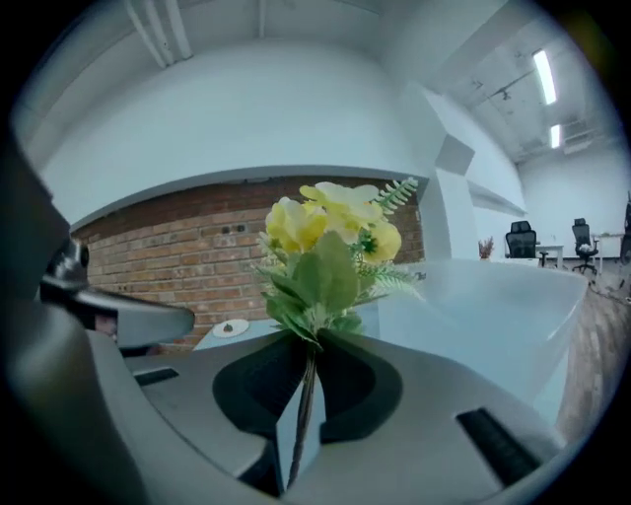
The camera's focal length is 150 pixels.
Which is nearer in depth, the surface at (261,192) or the surface at (216,174)? Answer in JSON.
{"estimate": "surface at (216,174)"}

which is nearer, the surface at (437,235) or the surface at (261,129)
Answer in JSON.
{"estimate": "surface at (261,129)"}

Camera distance of the surface at (261,182) (cm)? A rough figure will do. Answer in JSON.
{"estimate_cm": 64}

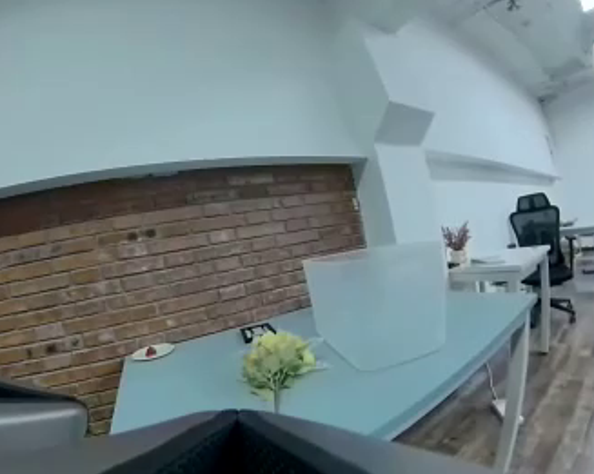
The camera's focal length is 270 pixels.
Which is nearer in depth, the surface at (213,137) or the surface at (366,233)? Answer in JSON.
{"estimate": "surface at (213,137)"}

which is nearer, the surface at (387,95) or the surface at (455,204)
Answer in JSON.
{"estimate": "surface at (387,95)"}

Camera distance of the surface at (49,44) (cm)? A rough figure will do. Answer in JSON.
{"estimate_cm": 69}

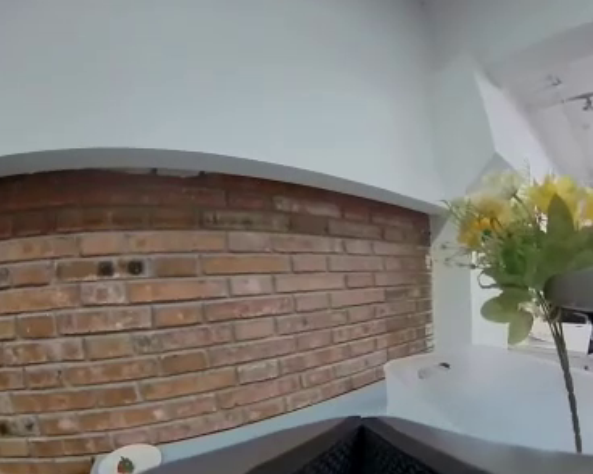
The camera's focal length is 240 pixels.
Which is nearer in depth, the surface at (539,108) or the surface at (442,268)? Answer in JSON.
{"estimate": "surface at (442,268)"}

which is nearer, the surface at (469,203) or the surface at (284,342)
Answer in JSON.
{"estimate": "surface at (469,203)"}

Camera distance of the surface at (245,212) (cm)? A rough figure will do. Answer in JSON.
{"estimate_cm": 67}

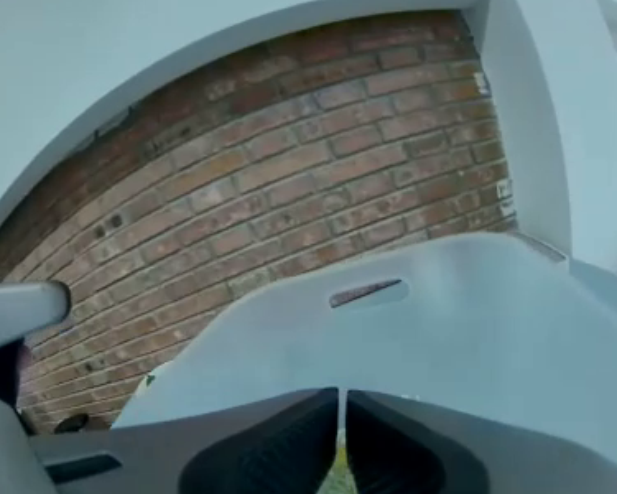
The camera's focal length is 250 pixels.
Which is nearer in depth, the surface at (117,287) or the surface at (408,267)? Answer in JSON.
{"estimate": "surface at (408,267)"}

which is nearer, the surface at (384,170) or the surface at (127,371)
Answer in JSON.
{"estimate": "surface at (384,170)"}

Camera distance of the surface at (359,137) (cm)? A rough figure will do. Answer in JSON.
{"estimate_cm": 54}

